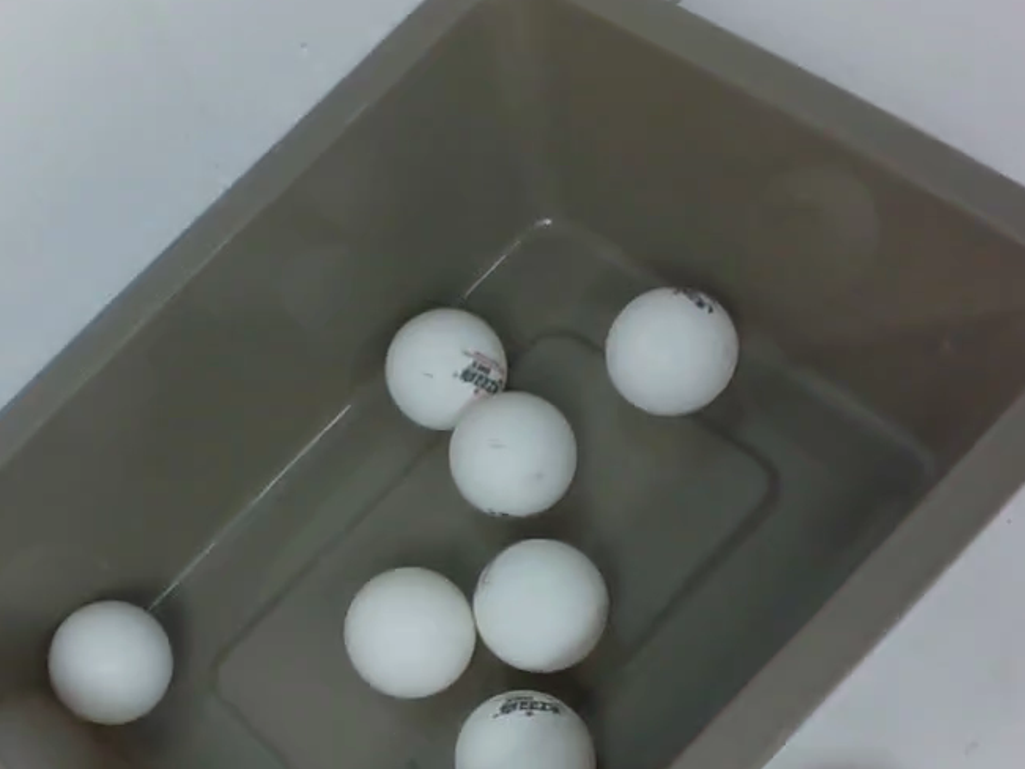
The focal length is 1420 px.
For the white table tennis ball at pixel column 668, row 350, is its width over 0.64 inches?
Yes

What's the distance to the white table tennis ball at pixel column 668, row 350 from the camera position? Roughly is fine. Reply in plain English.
From where the picture was taken, the white table tennis ball at pixel column 668, row 350 is about 17 inches away.

